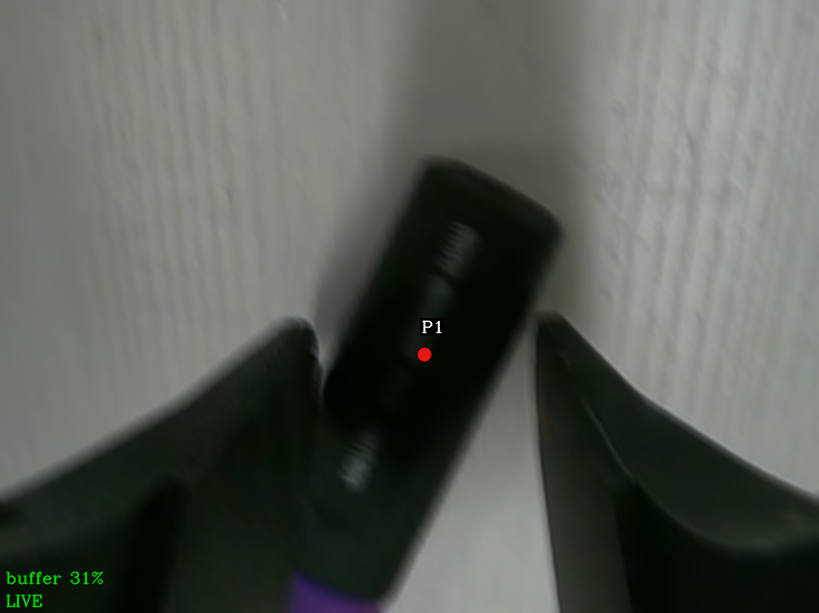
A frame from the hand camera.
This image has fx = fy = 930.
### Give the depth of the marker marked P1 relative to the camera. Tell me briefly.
From the lens, the marker marked P1 is about 13.7 centimeters away.

